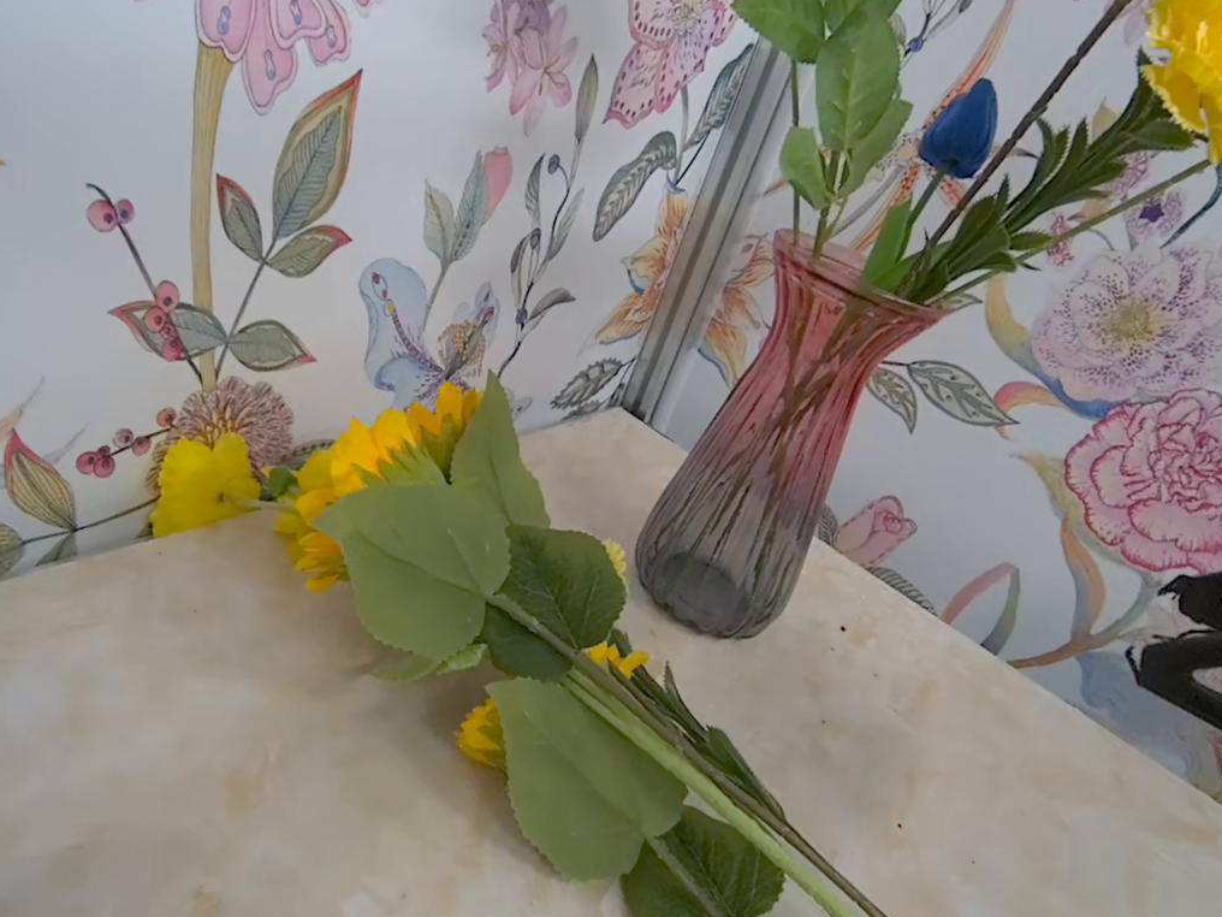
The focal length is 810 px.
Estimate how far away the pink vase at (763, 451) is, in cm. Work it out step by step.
Real size ~ 21.3 cm
Edge pixels: (675, 617), (860, 272)
Size in the image = sqrt((860 - 675)**2 + (617 - 272)**2) = 391 px
Distance = focal length * real size / size in the image = 810 * 21.3 / 391 = 44.1 cm
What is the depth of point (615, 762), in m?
0.342
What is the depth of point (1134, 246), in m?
0.575
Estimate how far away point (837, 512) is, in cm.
75.0
